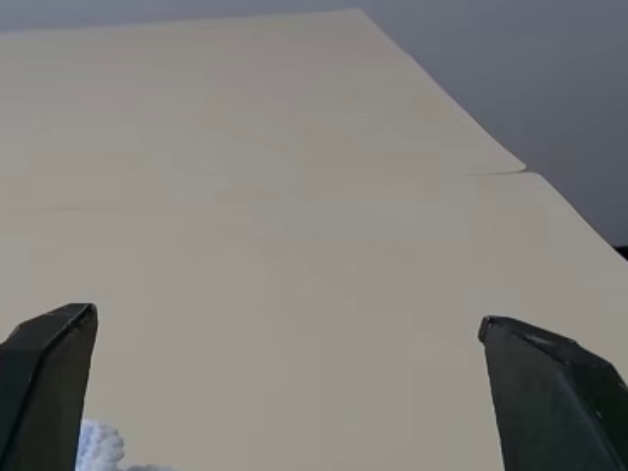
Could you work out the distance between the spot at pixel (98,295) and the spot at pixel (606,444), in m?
Roughly 0.281 m
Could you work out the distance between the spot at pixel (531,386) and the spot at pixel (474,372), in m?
Roughly 0.197 m
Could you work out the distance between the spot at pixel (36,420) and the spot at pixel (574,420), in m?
Roughly 0.071 m
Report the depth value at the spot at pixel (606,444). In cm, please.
Roughly 8.4 cm
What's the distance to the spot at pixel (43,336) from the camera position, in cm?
Roughly 9.7 cm
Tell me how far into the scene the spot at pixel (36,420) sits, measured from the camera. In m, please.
Roughly 0.084 m
